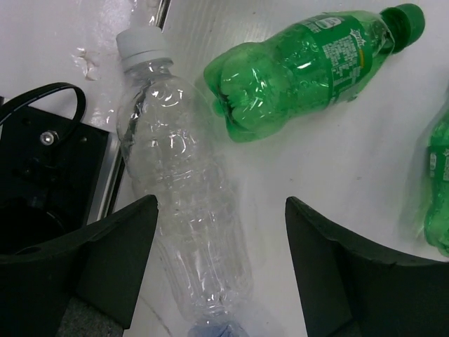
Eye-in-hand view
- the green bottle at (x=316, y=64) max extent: 16.1 cm
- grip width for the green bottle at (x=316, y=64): 5.5 cm
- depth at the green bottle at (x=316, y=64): 16.3 cm
